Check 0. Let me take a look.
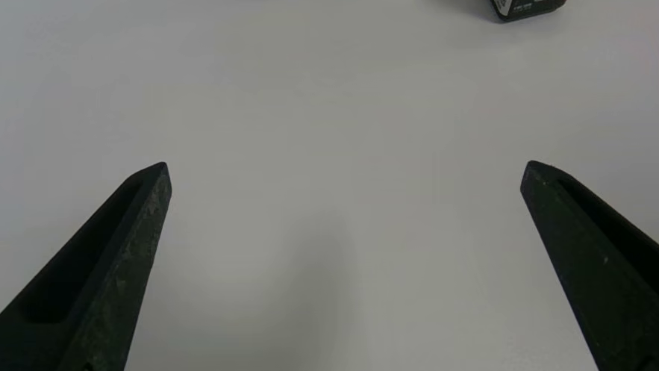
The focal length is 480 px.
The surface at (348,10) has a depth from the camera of 0.314 m.
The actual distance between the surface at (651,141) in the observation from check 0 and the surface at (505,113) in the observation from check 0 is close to 0.074 m.
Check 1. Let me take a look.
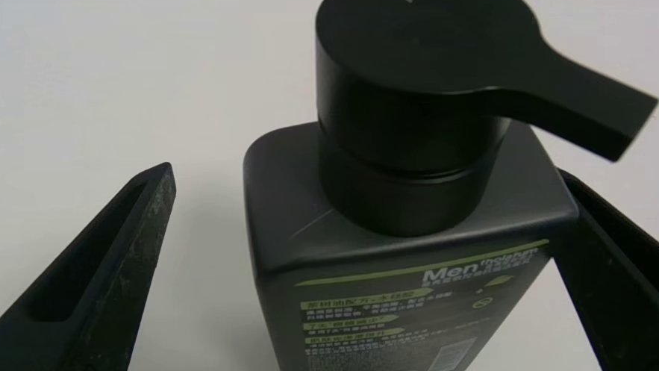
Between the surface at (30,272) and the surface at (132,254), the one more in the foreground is the surface at (132,254).
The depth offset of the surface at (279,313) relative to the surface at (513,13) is 0.030 m.
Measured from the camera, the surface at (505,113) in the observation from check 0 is 0.273 m away.
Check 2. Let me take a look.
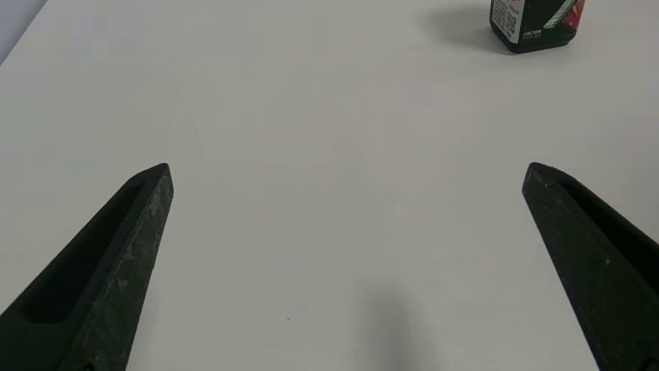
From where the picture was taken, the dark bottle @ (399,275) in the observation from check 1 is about 0.094 m away.
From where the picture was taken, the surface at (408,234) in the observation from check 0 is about 0.252 m away.
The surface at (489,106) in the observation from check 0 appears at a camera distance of 0.276 m.
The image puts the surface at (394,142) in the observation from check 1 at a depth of 0.068 m.
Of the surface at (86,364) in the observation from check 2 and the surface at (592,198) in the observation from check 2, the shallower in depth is the surface at (86,364) in the observation from check 2.
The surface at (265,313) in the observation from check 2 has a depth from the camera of 0.194 m.
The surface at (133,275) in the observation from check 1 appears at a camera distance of 0.091 m.
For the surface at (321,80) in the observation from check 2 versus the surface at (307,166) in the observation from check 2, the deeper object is the surface at (321,80) in the observation from check 2.
